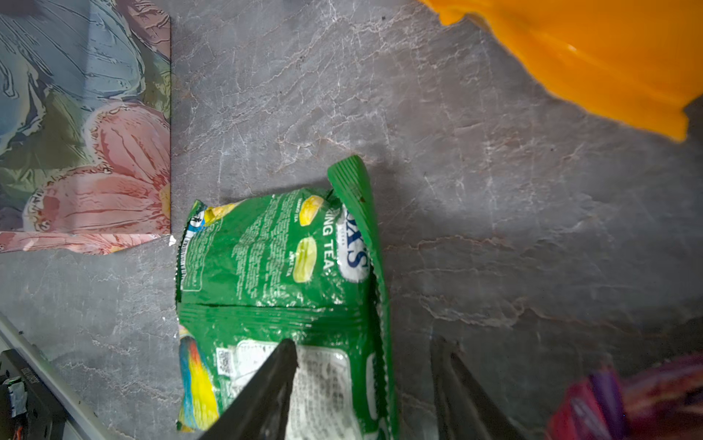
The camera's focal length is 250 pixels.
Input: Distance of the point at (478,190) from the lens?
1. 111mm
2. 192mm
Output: 1.
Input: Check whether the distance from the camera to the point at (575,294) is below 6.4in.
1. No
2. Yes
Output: 2.
